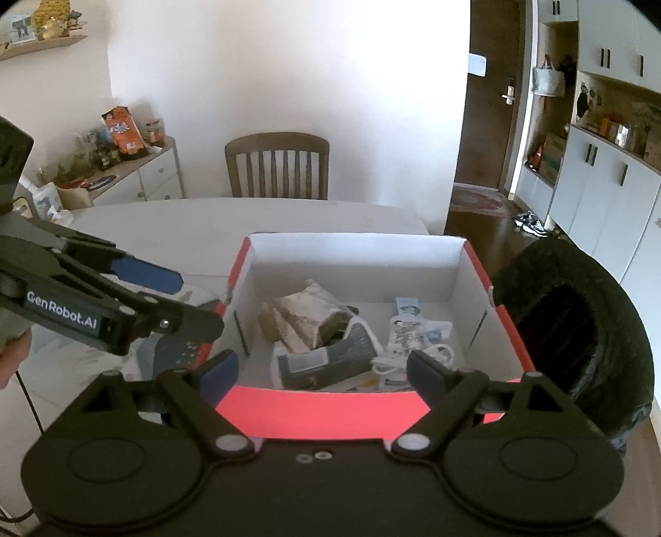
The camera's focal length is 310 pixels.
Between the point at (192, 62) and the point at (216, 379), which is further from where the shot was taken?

The point at (192, 62)

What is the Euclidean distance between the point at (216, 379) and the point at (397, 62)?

1271 mm

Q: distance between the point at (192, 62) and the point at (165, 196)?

621 mm

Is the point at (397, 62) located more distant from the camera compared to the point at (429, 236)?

Yep

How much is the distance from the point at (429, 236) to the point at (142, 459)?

368 mm

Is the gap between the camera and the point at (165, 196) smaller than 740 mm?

Nope

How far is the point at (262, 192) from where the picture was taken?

1331 mm

